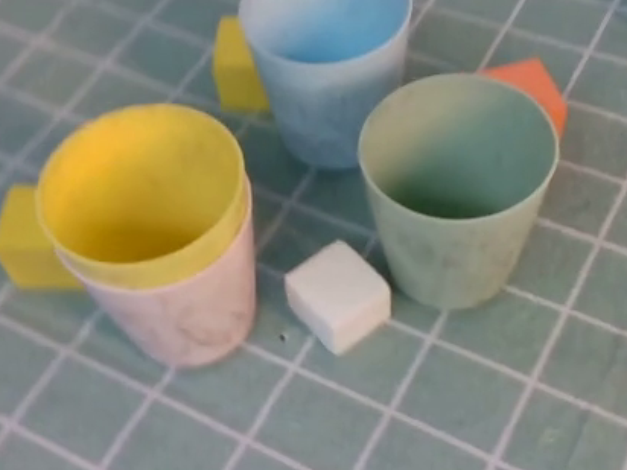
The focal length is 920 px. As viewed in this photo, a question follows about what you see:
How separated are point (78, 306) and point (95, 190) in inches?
3.50

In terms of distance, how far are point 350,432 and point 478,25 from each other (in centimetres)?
26.7

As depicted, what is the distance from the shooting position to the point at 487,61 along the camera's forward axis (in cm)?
52.6

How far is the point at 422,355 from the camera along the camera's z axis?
419 millimetres

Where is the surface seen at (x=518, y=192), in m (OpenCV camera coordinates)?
(0.091, -0.019, 0.406)

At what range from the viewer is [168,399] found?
416 millimetres

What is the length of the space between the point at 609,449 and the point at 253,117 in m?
0.256

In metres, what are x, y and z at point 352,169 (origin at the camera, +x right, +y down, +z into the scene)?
(0.020, -0.035, 0.485)

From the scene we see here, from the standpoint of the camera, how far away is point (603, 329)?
16.52 inches

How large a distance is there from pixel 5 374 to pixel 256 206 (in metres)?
0.146

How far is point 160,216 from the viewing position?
16.02 inches

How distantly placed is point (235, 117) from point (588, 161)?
0.192 metres

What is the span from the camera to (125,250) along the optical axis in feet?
1.335

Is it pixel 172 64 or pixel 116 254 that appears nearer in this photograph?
pixel 116 254

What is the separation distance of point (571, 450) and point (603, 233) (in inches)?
4.57

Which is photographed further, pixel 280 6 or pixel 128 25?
pixel 128 25

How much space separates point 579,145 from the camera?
0.483 m

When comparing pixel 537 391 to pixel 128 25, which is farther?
pixel 128 25

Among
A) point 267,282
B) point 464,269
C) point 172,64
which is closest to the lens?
point 464,269

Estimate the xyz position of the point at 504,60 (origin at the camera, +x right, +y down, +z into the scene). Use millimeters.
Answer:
(109, -100, 526)

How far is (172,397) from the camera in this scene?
41.6 centimetres

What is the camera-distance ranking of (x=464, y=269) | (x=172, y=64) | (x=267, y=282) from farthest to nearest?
1. (x=172, y=64)
2. (x=267, y=282)
3. (x=464, y=269)

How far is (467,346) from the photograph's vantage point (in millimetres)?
420
